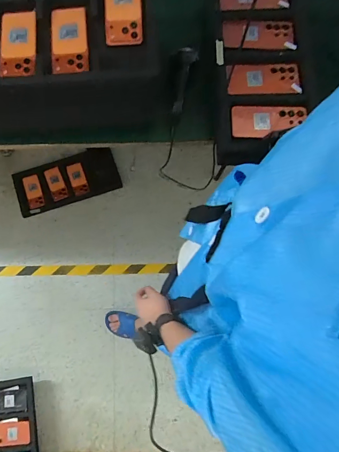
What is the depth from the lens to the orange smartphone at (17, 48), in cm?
68.5
